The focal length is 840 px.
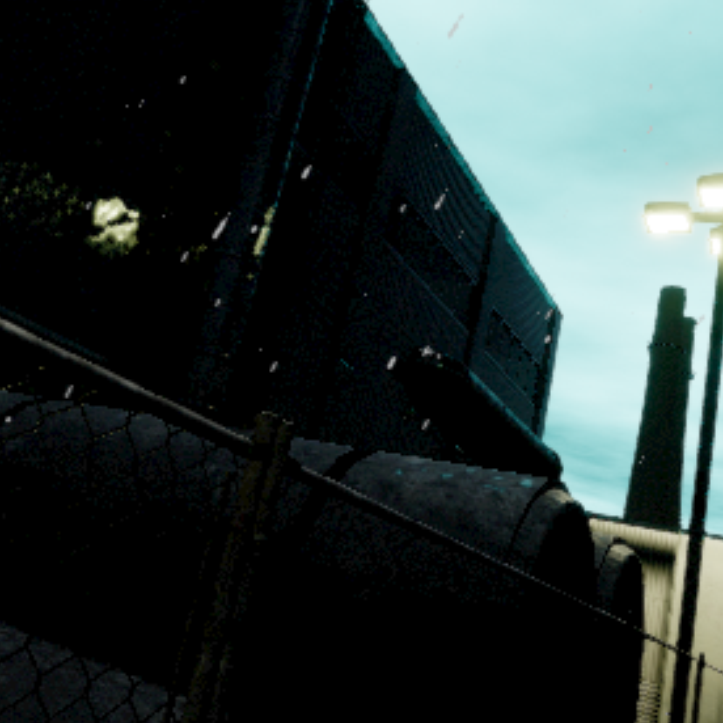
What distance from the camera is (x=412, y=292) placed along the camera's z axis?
2273 cm

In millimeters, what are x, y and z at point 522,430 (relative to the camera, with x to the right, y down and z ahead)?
(4930, 2118, 28141)

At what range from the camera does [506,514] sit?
4805mm

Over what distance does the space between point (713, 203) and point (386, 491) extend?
10831 millimetres

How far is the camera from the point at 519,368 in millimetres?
31956

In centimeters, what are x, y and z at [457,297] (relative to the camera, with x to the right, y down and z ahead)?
(271, -200, 2586)

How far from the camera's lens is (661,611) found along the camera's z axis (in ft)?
49.2

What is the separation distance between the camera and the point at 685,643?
1282 cm

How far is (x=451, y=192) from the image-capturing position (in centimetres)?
2462

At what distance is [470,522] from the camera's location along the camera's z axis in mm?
4791

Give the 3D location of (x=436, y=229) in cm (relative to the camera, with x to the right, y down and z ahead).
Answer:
(195, -375, 2381)

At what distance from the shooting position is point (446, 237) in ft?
80.5

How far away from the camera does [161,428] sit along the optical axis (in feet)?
20.3
